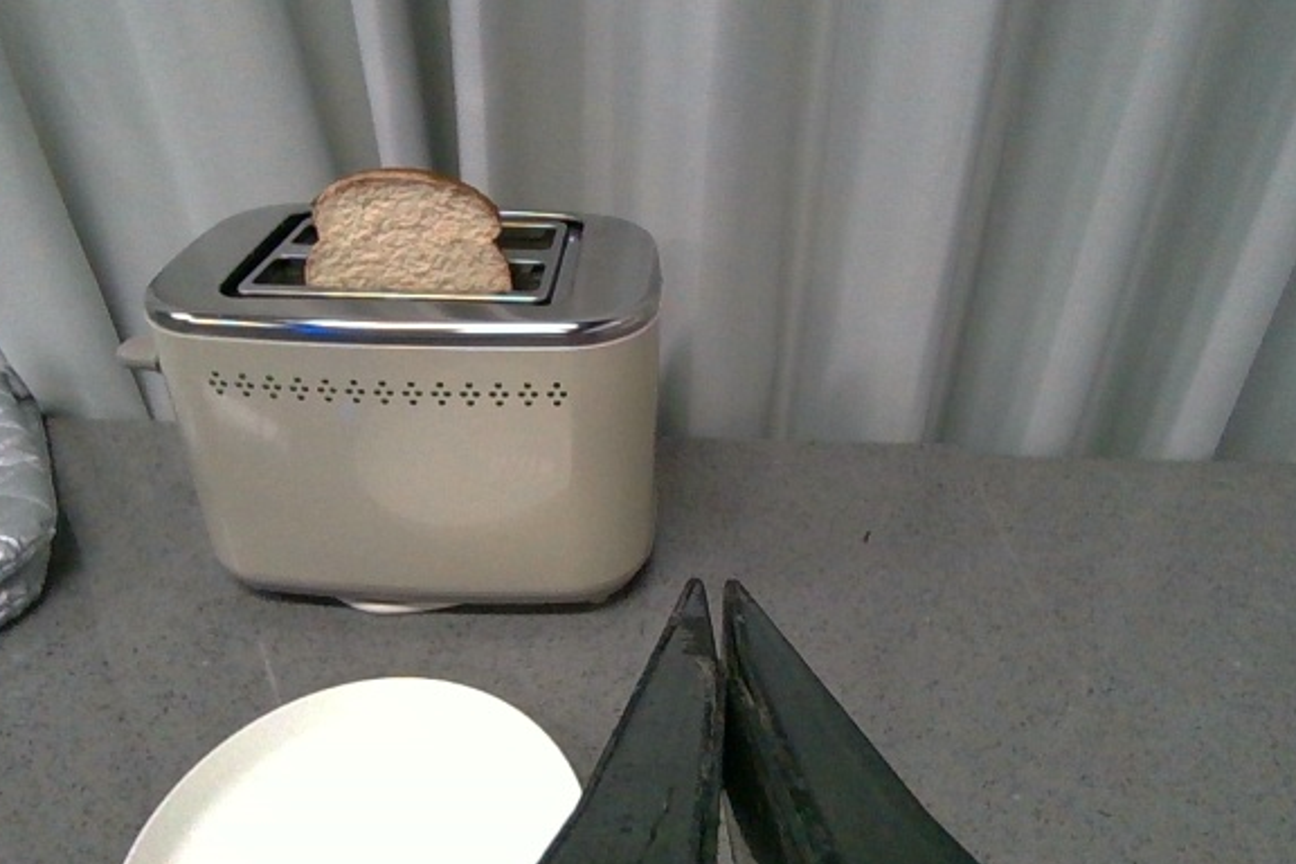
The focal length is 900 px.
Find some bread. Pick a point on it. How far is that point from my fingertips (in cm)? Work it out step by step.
Where the fingertips would meet: pixel (685, 604), depth ≈ 10.0 cm
Bread: pixel (401, 232), depth ≈ 43.8 cm
Forward = object depth - fingertip depth = 43.8 - 10.0 = 33.8 cm
Right of the fingertips ≈ -11.3 cm
Down from the fingertips ≈ -10.6 cm
Total distance = √(forward² + right² + down²) = √(33.8² + (-11.3)² + (-10.6)²) = 37.2 cm
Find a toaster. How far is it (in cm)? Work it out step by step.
Position in the image: (397, 448)
Edges: (172, 402), (656, 416)
Apparent size = √((656 - 172)² + (416 - 402)²) = 484 px
Actual size ≈ 23.7 cm
Distance from the camera = focal length · actual size / apparent size = 900 · 23.7 / 484 = 44.1 cm
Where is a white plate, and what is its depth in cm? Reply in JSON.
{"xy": [381, 802], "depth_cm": 39.5}
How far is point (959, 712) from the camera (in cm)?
44.1
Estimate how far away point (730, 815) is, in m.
0.09
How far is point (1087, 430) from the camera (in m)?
0.66
